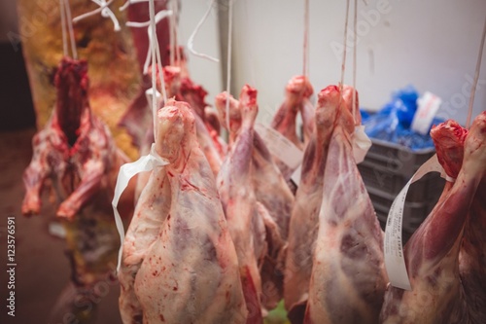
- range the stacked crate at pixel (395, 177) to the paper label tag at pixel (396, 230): 2.2 feet.
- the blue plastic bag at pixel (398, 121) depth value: 6.3 feet.
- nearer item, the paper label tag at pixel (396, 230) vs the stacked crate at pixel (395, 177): The paper label tag.
